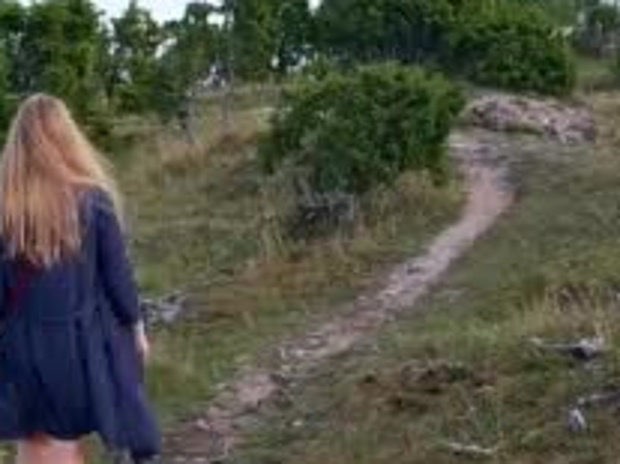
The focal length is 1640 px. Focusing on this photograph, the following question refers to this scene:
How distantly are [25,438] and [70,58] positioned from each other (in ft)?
26.4

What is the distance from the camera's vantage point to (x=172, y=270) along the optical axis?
15023 millimetres

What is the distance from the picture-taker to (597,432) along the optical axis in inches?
322

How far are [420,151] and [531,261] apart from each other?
10.2 feet

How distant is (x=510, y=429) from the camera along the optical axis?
8522 millimetres

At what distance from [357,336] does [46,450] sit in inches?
201

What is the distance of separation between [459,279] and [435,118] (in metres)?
3.26

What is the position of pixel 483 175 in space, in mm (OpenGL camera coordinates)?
(1921, 626, -18237)

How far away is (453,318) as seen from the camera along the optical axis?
11908 millimetres

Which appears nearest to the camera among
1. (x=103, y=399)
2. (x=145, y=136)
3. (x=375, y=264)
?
(x=103, y=399)

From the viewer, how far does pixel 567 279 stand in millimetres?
12277

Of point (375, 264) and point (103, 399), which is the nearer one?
point (103, 399)

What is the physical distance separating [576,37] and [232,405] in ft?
103

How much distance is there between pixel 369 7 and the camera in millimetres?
27130

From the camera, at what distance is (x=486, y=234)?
14852 mm

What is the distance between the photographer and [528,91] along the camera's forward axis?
2714 cm

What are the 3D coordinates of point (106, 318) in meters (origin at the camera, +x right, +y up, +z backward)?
(-0.83, -0.35, -6.67)

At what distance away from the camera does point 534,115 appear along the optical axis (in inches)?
880

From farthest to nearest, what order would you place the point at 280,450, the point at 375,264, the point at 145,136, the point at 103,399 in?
the point at 145,136 > the point at 375,264 > the point at 280,450 > the point at 103,399

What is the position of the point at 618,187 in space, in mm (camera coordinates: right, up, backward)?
(2926, 423, -15639)

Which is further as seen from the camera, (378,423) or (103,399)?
(378,423)

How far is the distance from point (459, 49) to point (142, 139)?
17.9 feet

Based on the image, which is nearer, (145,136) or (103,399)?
(103,399)
